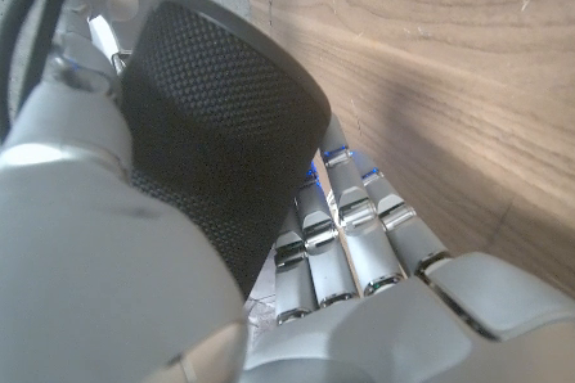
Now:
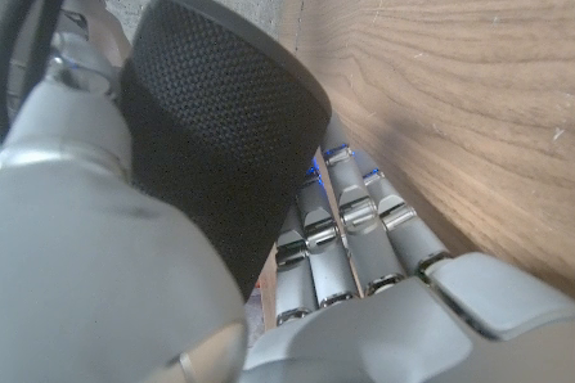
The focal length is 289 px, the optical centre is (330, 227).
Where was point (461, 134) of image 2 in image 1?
[444, 31]
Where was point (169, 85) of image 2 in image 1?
moved
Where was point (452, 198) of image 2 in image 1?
[441, 94]
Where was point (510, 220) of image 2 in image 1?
[491, 97]
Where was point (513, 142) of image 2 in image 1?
[489, 24]
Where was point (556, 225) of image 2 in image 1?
[528, 88]
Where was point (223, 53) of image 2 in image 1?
moved
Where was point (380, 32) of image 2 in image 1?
out of view
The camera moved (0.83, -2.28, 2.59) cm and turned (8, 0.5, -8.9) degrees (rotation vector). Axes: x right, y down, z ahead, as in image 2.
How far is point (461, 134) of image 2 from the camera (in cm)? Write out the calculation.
In image 1: (444, 31)
Lens distortion: small, but non-square pixels can throw off triangulation
Estimated depth ≈ 15.0 cm
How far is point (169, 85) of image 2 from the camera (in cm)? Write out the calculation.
In image 1: it moved, so can't triangulate
Estimated depth ≈ 8.2 cm
